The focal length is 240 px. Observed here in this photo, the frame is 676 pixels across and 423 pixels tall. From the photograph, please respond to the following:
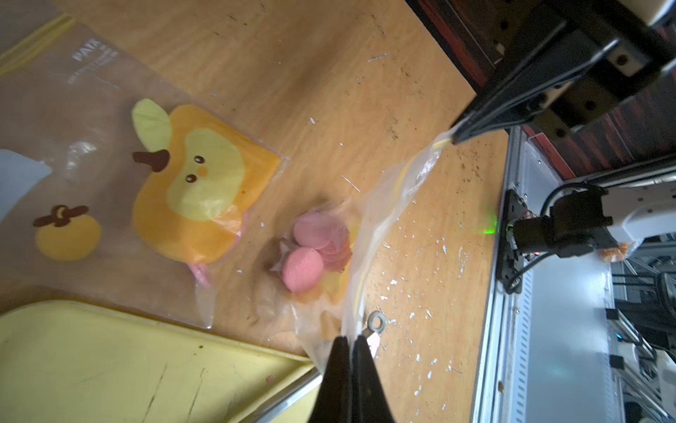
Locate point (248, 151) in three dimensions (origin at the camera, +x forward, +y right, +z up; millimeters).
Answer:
(234, -96, 58)

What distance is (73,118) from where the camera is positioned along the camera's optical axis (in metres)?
0.181

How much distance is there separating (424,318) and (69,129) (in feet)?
1.324

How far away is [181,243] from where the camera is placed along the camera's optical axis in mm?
172

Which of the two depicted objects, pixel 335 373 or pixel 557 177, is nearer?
pixel 335 373

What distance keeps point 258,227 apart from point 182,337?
0.339 feet

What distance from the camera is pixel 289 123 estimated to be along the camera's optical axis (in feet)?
0.916

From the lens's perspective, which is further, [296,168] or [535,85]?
[296,168]

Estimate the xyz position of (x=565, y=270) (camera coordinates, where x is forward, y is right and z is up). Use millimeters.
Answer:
(601, 557, -134)

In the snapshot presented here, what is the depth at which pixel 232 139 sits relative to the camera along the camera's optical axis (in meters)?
0.229

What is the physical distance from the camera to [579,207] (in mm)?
376

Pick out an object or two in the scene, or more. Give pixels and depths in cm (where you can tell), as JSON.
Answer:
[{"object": "held bag", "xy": [380, 205]}, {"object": "tray", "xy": [110, 359], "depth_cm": 16.8}, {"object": "cookies", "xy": [314, 249], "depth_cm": 24.3}, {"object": "flat bag", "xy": [197, 183], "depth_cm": 19.2}]

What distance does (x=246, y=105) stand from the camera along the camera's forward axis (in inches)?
10.06

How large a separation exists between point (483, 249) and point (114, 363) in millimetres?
498

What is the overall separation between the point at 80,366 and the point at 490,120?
32.1cm

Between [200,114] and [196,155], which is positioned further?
[200,114]

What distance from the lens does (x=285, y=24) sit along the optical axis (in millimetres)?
302

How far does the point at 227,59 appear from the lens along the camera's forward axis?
0.255 m
